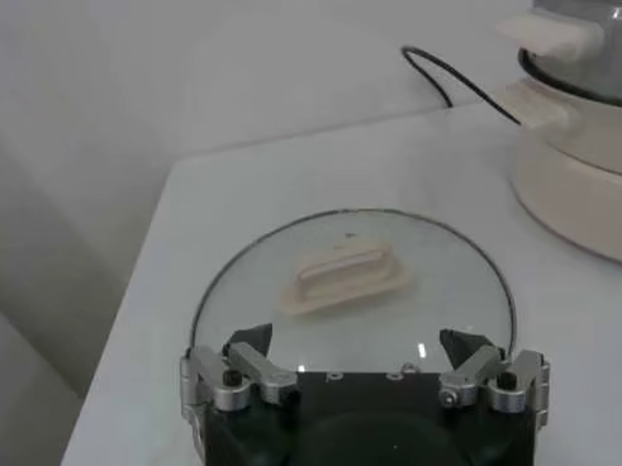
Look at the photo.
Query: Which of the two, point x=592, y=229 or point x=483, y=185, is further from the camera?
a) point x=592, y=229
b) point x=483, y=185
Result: b) point x=483, y=185
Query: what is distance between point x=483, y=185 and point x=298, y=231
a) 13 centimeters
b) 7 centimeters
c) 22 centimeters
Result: c) 22 centimeters
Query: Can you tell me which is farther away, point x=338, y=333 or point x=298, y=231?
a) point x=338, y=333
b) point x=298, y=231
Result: b) point x=298, y=231
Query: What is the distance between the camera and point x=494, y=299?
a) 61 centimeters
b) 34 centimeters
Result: b) 34 centimeters
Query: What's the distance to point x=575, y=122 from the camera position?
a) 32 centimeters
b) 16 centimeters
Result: a) 32 centimeters
